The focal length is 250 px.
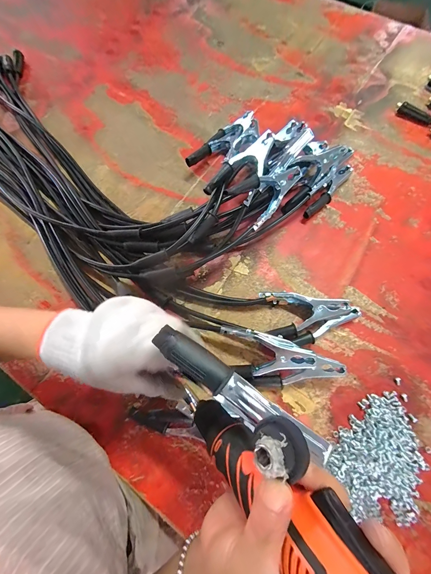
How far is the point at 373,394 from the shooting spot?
375mm

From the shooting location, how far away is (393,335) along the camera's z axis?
410 millimetres

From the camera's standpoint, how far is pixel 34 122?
55.9cm

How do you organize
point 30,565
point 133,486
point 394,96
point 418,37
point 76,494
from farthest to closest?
point 418,37
point 394,96
point 133,486
point 76,494
point 30,565

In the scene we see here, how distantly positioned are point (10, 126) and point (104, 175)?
28.1 centimetres

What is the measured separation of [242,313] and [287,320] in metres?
0.08

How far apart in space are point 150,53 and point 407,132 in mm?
668

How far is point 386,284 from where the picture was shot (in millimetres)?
437

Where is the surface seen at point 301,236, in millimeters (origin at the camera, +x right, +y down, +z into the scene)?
(163, -96, 473)

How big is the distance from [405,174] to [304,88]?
1.054 ft

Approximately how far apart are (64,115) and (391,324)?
0.83 meters

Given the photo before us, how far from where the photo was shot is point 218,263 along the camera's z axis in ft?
1.49

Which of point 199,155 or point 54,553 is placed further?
point 199,155

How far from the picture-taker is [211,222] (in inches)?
16.54

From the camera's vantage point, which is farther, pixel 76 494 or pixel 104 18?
pixel 104 18

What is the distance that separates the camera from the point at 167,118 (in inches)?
22.73

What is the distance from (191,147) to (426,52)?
68.0cm

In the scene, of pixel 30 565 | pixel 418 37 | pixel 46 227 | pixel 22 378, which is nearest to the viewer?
pixel 30 565

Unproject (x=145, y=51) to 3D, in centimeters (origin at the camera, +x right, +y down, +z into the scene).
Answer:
(-18.8, -62.8, 66.5)

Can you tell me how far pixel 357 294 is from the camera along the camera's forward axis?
434 mm

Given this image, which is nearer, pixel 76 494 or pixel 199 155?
pixel 76 494

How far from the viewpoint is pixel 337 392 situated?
1.256 ft

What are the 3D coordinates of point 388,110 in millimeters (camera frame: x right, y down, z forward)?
(399, -408, 574)
